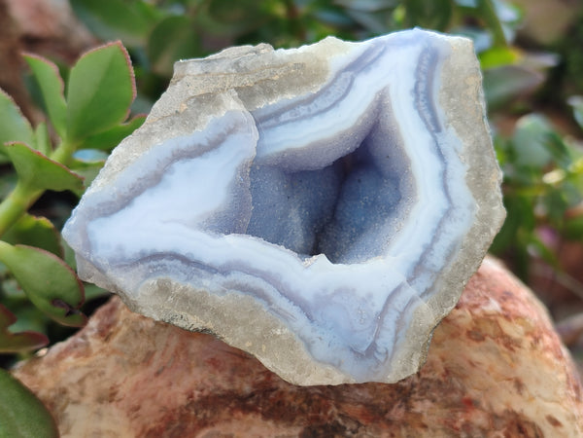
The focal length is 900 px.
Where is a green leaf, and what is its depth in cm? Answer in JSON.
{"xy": [99, 91], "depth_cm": 21.4}
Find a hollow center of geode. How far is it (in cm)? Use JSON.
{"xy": [334, 202], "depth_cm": 20.8}
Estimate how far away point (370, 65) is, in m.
0.192
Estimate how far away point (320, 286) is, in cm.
17.5
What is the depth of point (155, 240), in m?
0.177
